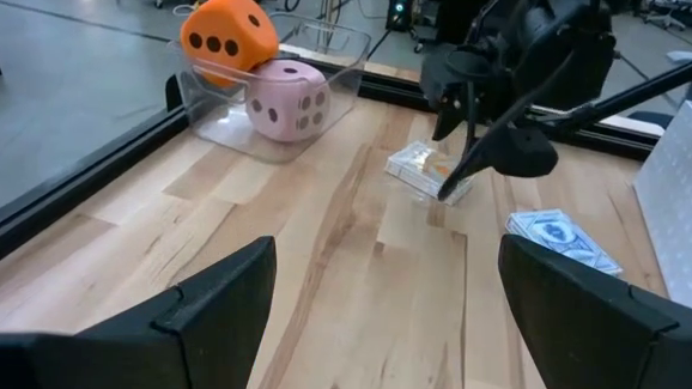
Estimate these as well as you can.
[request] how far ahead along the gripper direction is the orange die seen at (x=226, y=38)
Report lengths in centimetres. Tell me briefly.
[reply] 35.4 cm from the fingertips.
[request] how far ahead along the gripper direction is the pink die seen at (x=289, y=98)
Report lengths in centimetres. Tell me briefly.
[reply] 34.3 cm from the fingertips.
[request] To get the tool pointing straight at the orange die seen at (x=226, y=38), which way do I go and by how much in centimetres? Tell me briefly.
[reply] Move 15.2 cm left and 6.0 cm up.
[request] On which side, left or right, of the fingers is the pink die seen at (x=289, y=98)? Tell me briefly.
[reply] The pink die seen at (x=289, y=98)? left.
